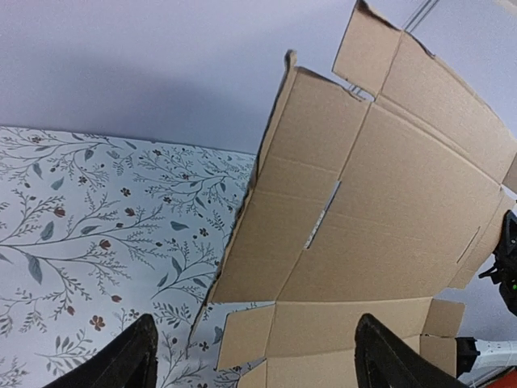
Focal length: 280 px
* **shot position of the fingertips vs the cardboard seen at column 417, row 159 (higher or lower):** Lower
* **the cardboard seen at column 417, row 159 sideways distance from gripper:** Right: 12.4 cm
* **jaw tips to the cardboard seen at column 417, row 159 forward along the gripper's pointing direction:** 11.8 cm
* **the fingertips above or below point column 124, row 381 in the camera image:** Above
